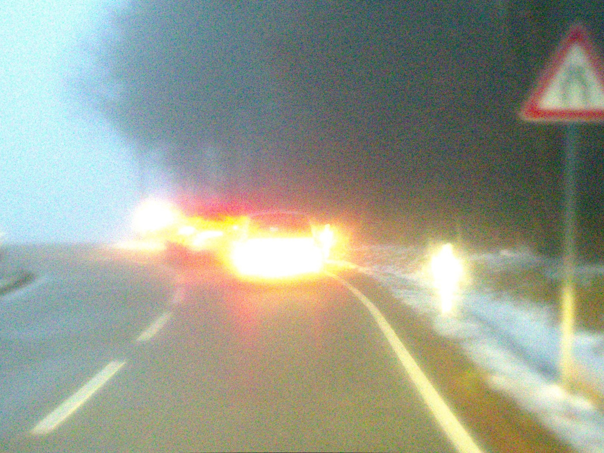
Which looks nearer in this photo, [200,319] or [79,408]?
[79,408]

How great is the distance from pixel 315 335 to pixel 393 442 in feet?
22.2

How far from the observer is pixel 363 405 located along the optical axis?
32.7ft

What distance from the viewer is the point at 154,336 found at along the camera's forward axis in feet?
49.6

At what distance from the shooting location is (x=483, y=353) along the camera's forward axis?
12.8m

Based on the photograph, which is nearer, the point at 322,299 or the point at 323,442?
the point at 323,442

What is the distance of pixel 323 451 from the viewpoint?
808 centimetres

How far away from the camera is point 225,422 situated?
9.13 meters

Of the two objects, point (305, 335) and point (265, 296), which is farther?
point (265, 296)

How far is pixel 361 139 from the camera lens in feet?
146

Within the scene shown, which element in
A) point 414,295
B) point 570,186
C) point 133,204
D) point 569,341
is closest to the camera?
point 569,341

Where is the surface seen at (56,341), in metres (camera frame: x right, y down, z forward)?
(-2.80, 1.31, 14.71)

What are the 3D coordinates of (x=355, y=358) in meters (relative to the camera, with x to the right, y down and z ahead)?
(0.53, 1.30, 12.91)

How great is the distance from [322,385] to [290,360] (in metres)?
1.46

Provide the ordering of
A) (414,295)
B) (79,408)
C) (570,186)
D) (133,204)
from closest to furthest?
(79,408) < (414,295) < (570,186) < (133,204)

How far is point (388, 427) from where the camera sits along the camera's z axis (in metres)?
8.95

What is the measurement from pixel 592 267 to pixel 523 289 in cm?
138

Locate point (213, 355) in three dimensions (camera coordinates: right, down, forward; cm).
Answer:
(-90, 131, 1319)

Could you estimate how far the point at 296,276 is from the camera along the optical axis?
22366 mm

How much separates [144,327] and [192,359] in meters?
3.75

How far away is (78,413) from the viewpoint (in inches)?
374

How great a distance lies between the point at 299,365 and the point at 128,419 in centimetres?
323

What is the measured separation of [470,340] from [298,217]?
9118 mm
